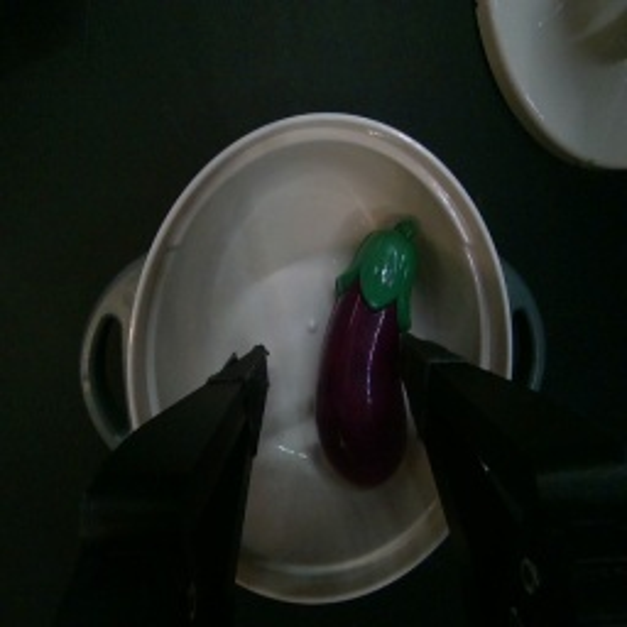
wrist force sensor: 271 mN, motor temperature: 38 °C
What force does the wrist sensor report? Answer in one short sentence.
The wrist force sensor reports 271 mN.
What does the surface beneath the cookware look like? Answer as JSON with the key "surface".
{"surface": "plain and very dark"}
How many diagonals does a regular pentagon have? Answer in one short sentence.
A regular pentagon has five diagonals.
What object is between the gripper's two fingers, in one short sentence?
A toy eggplant is between the gripper's fingers.
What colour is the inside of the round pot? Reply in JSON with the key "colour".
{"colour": "white"}
The point at 209,287 is how far from the camera?
0.140 meters.
